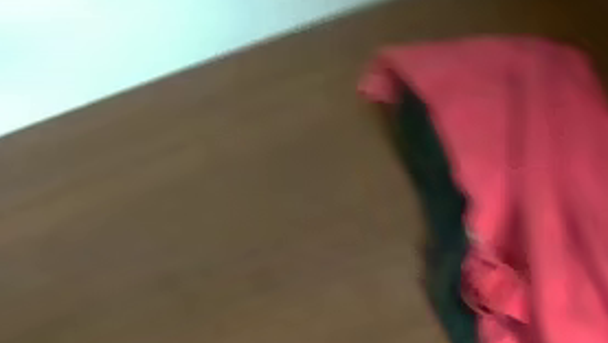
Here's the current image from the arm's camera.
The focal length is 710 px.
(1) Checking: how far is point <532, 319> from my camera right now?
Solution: Around 21.0 in.
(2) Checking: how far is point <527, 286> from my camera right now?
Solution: Around 21.5 in.
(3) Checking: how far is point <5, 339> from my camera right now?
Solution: Around 25.2 in.
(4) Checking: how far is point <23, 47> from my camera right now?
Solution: Around 29.0 in.
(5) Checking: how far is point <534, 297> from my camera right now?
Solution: Around 21.1 in.
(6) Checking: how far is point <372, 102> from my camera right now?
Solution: Around 29.8 in.
